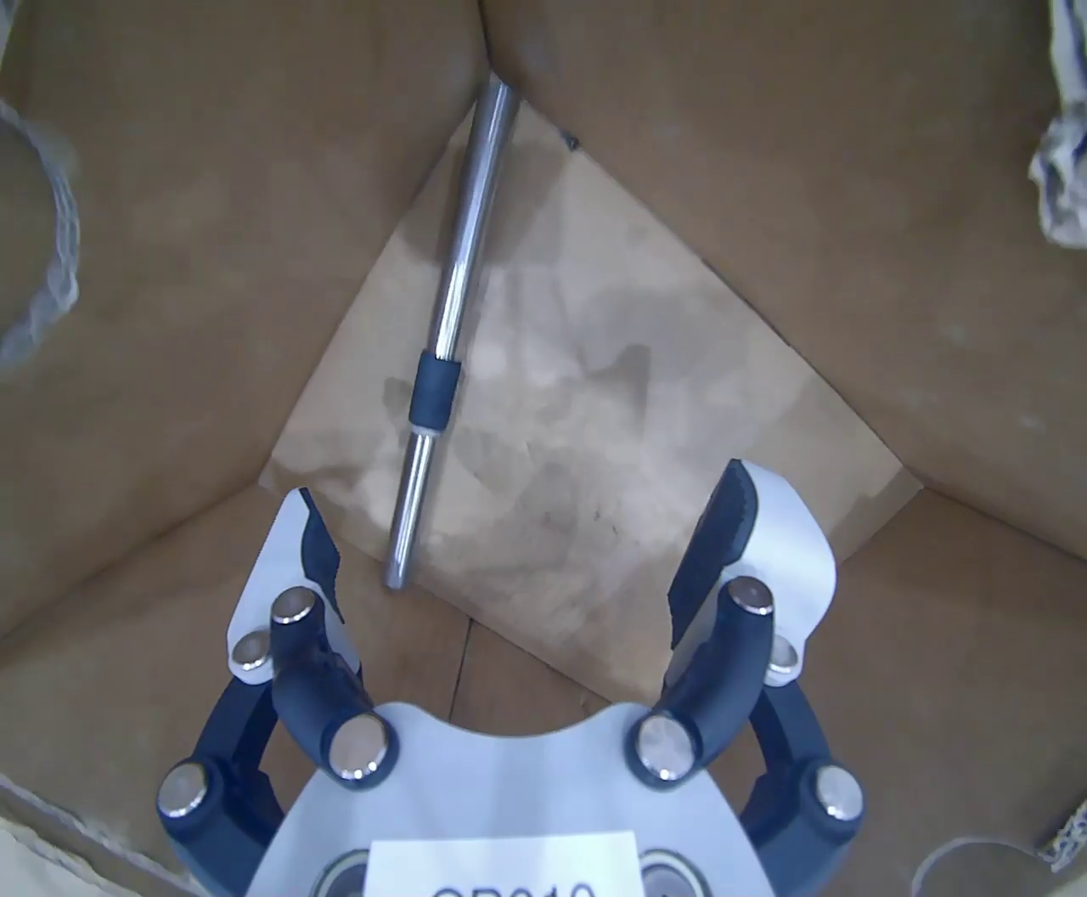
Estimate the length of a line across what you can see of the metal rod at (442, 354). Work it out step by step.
Actual size: about 24.9 cm
Edges: (391, 588), (503, 82)
Apparent size = sqrt((503 - 391)^2 + (588 - 82)^2) = 518 px
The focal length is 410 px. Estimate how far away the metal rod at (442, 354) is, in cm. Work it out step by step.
Depth = focal length * actual size / apparent size = 410 * 24.9 / 518 = 19.7 cm
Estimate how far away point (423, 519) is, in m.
0.233
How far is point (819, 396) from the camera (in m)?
0.206
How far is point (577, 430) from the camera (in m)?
0.214
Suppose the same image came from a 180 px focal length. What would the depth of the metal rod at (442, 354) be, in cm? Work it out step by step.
Depth = focal length * actual size / apparent size = 180 * 24.9 / 518 = 8.7 cm
